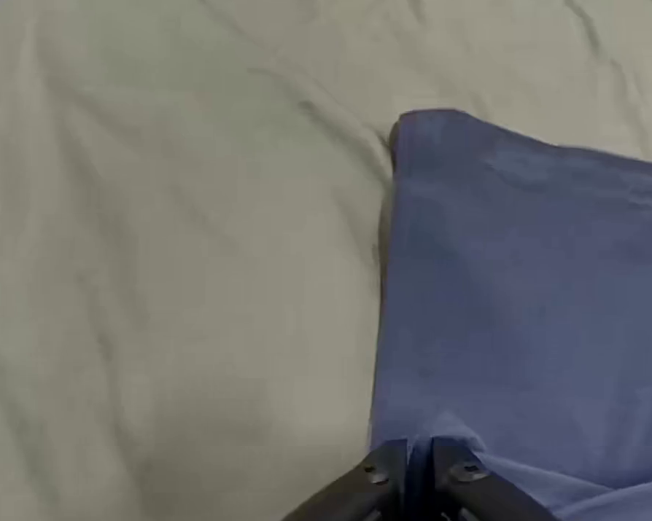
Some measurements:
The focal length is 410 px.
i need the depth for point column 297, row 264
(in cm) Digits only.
19.1
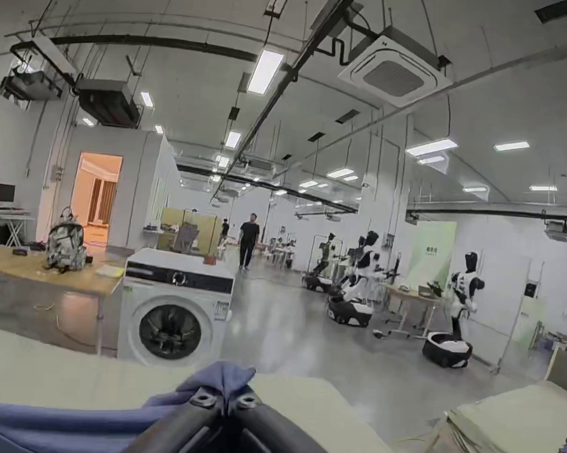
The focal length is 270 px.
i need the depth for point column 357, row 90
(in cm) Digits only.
623.2
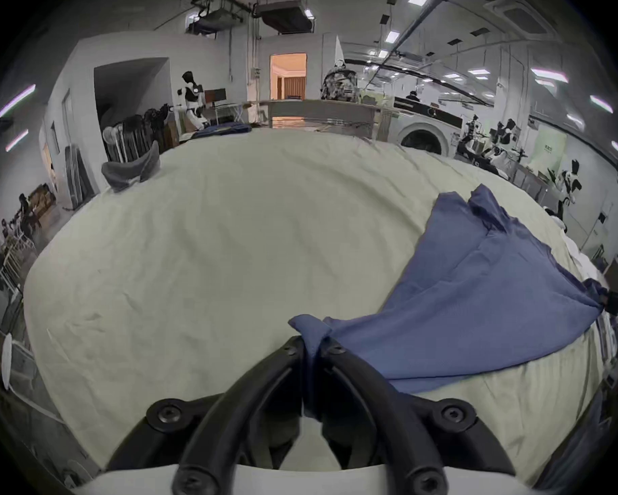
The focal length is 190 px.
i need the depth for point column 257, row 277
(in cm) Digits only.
18.5
